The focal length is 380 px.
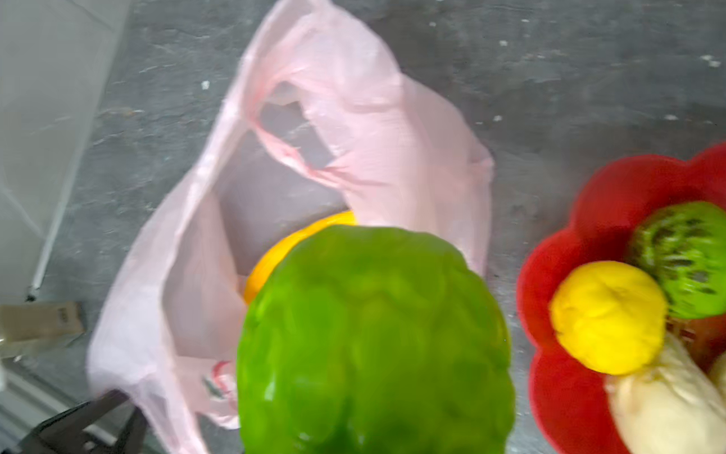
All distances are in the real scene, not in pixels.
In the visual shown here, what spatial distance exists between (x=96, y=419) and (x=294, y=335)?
0.978 feet

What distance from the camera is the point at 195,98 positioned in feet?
1.506

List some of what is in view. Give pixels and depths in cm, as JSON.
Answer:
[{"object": "green fruit", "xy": [373, 363], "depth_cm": 6.7}]

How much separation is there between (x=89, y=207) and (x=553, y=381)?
54.3 centimetres

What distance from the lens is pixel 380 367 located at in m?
0.067

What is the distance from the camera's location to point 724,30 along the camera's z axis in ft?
1.003

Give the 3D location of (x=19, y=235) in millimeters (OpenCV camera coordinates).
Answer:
(-470, 11, 536)

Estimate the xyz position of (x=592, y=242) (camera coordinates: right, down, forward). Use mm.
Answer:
(182, 11, 291)

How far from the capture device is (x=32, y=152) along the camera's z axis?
52.7cm

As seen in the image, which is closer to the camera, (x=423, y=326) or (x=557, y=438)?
(x=423, y=326)

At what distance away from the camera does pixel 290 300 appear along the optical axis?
76 millimetres

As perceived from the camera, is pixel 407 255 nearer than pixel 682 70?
Yes

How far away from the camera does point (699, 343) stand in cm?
27.7

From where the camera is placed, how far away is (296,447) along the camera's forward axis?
6.8 centimetres

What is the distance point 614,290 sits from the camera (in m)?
0.239

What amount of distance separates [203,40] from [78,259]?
29.4 centimetres

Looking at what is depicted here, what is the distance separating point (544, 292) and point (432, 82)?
0.213m

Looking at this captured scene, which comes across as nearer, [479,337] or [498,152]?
[479,337]
